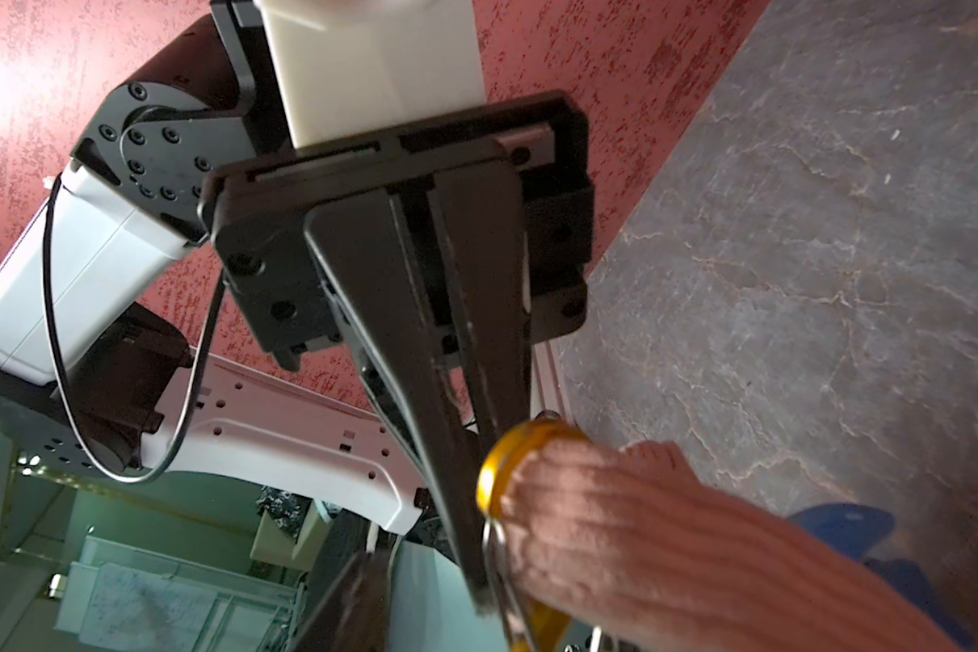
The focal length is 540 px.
Q: How far is it from the fingertips to the gold clip seen at 543,627?
A: ~1.1 cm
